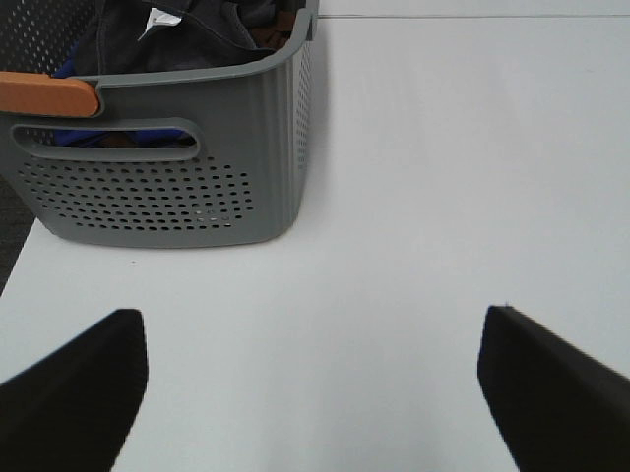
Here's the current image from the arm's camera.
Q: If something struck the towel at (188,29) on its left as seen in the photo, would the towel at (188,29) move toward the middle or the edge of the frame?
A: The middle
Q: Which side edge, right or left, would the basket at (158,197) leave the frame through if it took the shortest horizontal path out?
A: Left
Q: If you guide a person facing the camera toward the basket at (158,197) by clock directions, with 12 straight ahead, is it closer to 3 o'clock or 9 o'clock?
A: 3 o'clock
